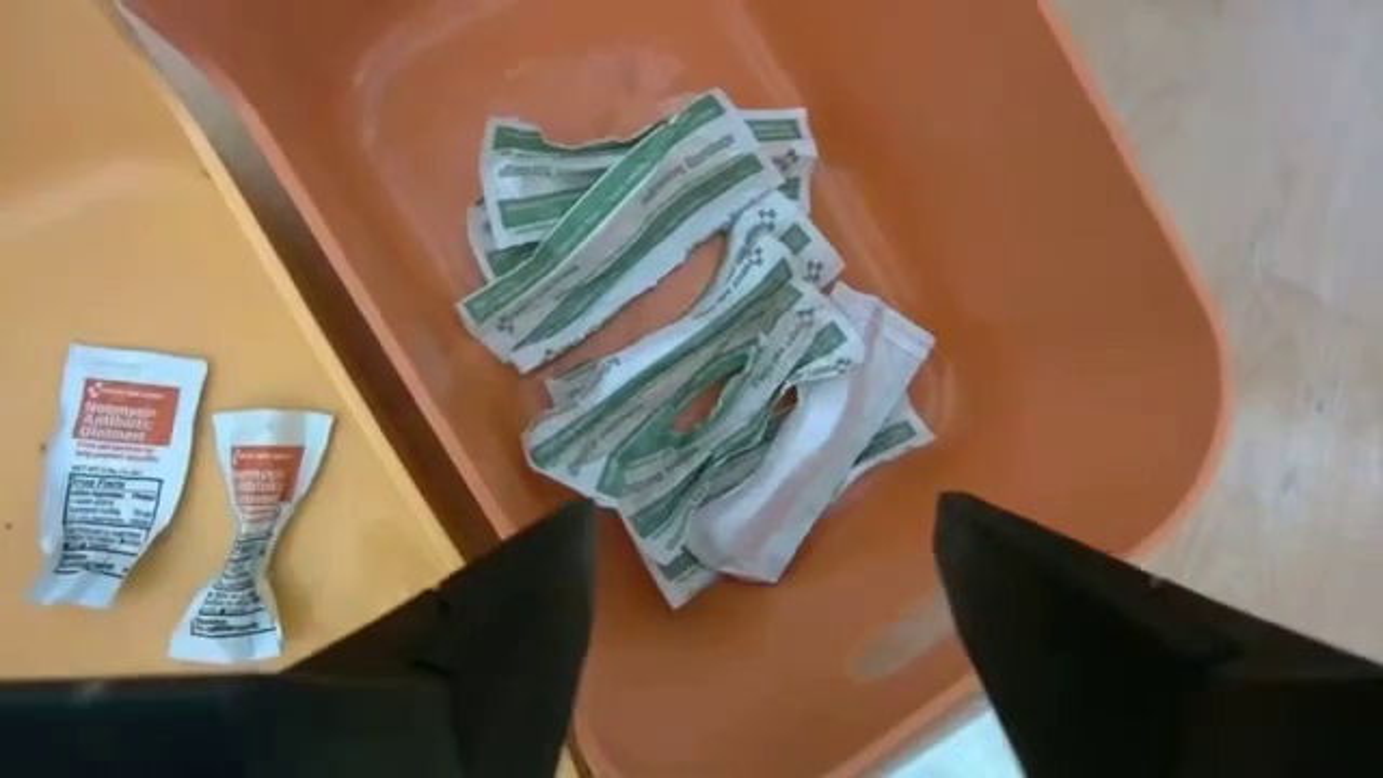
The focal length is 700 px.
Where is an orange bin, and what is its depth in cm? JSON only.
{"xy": [990, 223], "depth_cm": 16.2}
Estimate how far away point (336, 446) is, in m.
0.176
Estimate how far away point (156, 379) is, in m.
0.171
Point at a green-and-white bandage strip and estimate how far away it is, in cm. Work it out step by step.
Pixel: (694, 173)
Endpoints: (485, 343), (749, 130)
Size in the image = √((749 − 485)² + (343 − 130)²) = 339 px
True size ≈ 8.7 cm
Depth = focal length × true size / size in the image = 700 × 8.7 / 339 = 18.0 cm
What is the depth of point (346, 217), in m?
0.159
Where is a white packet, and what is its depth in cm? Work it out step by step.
Pixel: (132, 390)
Endpoints: (89, 606), (138, 352)
Size in the image = √((138 − 89)² + (606 − 352)²) = 259 px
True size ≈ 6.3 cm
Depth = focal length × true size / size in the image = 700 × 6.3 / 259 = 17.0 cm
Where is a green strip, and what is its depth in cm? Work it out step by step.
Pixel: (746, 165)
Endpoints: (517, 346), (752, 156)
Size in the image = √((752 − 517)² + (346 − 156)²) = 302 px
True size ≈ 7.8 cm
Depth = focal length × true size / size in the image = 700 × 7.8 / 302 = 18.1 cm
